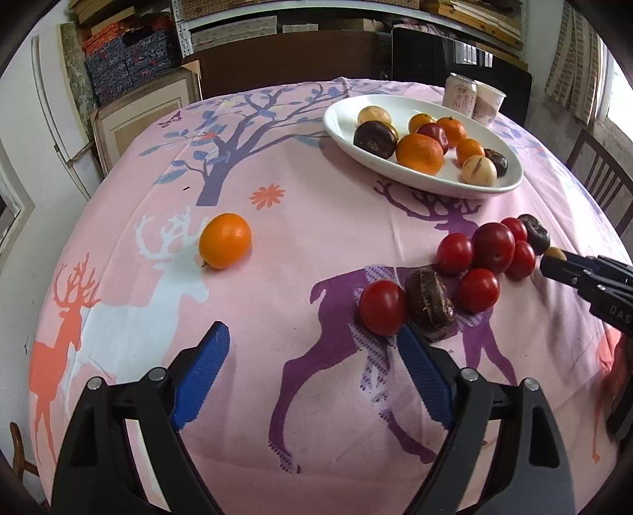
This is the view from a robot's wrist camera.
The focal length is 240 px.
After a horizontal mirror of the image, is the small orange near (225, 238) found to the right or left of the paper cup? right
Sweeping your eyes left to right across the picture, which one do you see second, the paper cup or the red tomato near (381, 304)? the paper cup
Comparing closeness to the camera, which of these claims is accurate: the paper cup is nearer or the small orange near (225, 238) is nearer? the small orange is nearer
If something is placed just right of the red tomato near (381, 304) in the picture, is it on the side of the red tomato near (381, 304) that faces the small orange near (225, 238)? no
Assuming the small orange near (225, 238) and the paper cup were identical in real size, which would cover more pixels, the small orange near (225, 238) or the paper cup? the small orange
